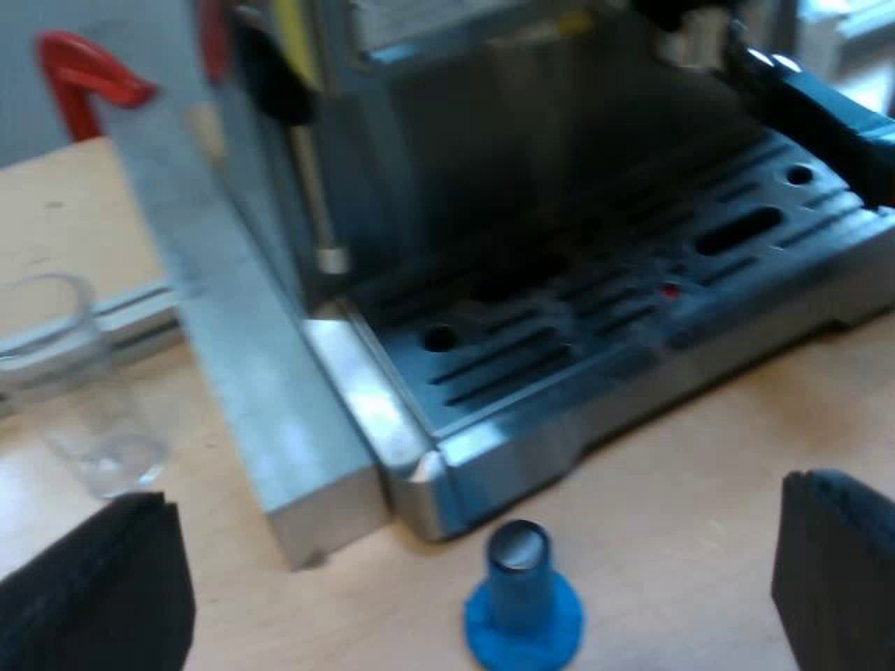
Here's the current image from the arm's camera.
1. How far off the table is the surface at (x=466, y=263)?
5.6 centimetres
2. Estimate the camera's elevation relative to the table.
35.2 centimetres
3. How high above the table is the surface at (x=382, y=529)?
0.0 centimetres
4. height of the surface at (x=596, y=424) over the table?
3.5 centimetres
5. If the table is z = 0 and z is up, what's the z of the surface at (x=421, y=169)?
11.0 centimetres
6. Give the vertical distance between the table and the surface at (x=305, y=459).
5.1 centimetres
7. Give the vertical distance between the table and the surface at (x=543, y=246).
5.5 centimetres
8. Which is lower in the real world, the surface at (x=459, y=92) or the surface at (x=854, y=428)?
the surface at (x=854, y=428)
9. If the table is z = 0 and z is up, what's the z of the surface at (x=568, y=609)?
1.5 centimetres
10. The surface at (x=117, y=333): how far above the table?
2.4 centimetres
